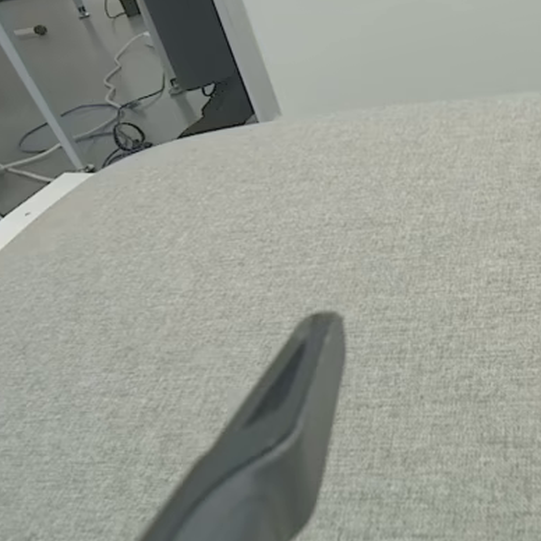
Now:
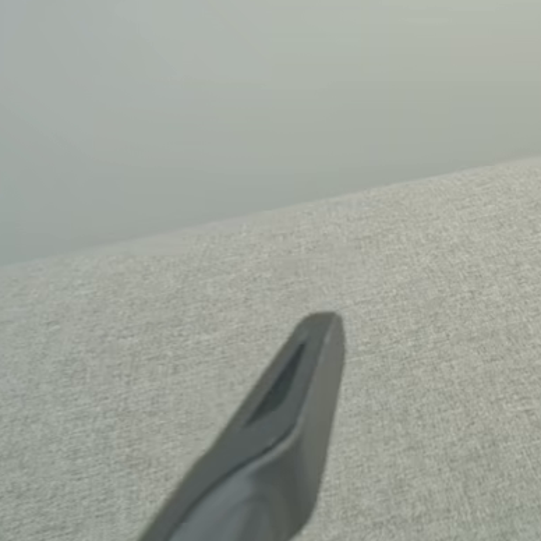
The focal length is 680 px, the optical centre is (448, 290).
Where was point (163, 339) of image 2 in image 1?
out of view
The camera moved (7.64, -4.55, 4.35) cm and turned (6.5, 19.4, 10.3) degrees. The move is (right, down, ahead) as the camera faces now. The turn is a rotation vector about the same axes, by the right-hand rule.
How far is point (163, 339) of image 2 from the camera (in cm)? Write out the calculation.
Same point in image 1: out of view, so can't triangulate
Estimated depth ~ 27.4 cm
